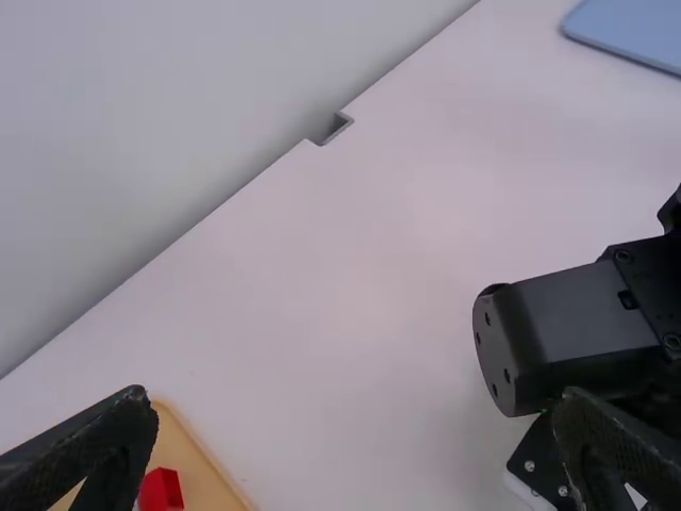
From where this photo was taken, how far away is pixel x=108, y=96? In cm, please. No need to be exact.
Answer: 38 cm
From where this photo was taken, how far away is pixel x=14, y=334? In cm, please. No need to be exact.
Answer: 43 cm
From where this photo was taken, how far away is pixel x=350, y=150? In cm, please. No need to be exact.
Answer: 54 cm
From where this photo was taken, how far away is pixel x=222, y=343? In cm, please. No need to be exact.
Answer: 42 cm
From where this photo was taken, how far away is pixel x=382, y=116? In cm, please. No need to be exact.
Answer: 57 cm
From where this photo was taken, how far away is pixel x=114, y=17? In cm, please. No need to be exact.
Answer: 35 cm
